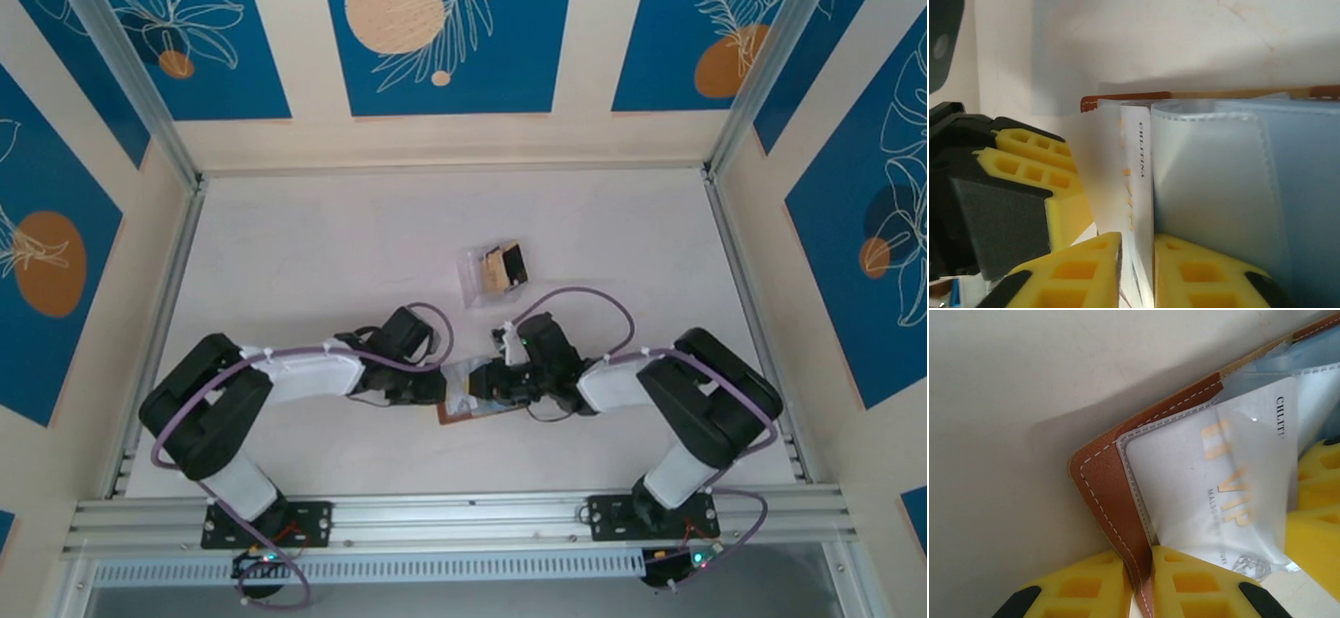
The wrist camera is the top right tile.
1. Figure out the three-component gripper-frame offset to the pale-blue pocket at (1218, 192). Use a full sentence.
In the tool frame, the pale-blue pocket at (1218, 192) is offset from the fingertips by 0.024 metres right, 0.029 metres up and 0.008 metres back.
